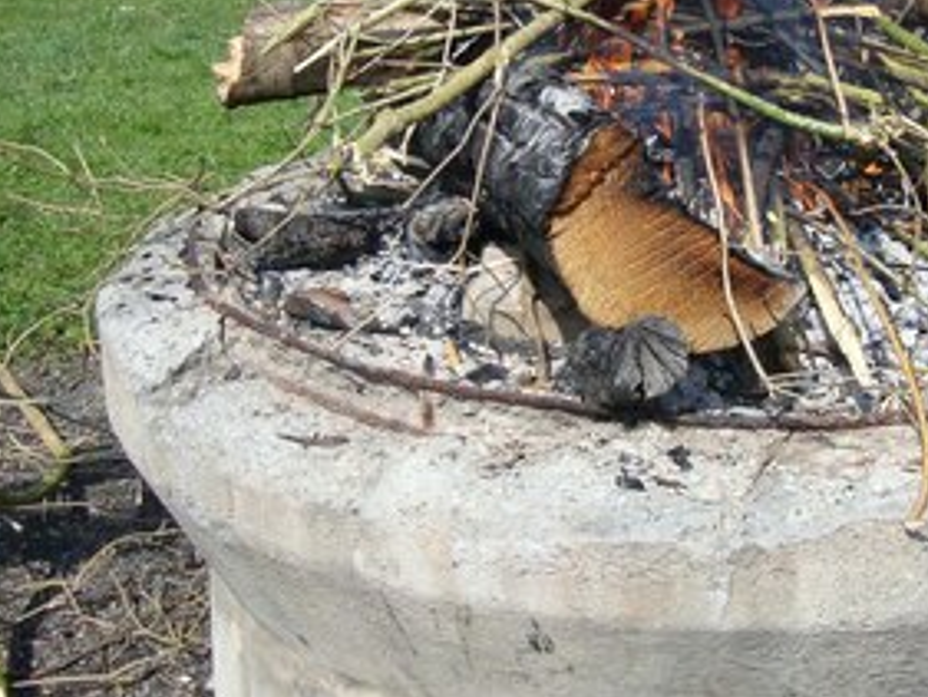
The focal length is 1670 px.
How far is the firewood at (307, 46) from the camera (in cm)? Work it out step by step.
Edge pixels: (215, 61), (431, 28)
Actual span ≈ 32.4 cm
Span in the image = √((431 - 215)² + (61 - 28)²) = 219 px
Distance = focal length × actual span / span in the image = 1670 × 32.4 / 219 = 247.1 cm
